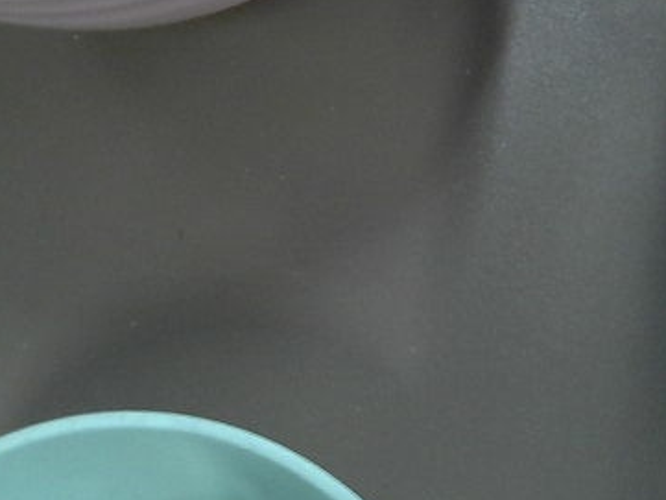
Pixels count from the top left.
1. From where this photo was taken, how far away is point (194,493)?
I'd say 0.192m.
2. From where this photo was taken, how far away is point (506,440)?
I'd say 0.201m.
3. From where this photo was taken, how far away is point (646,157)?
I'd say 0.209m.
4. From where this photo was taken, how far away is point (58,154)?
I'd say 0.237m.
5. From where this photo was taken, how far away is point (34,347)?
I'd say 0.227m.
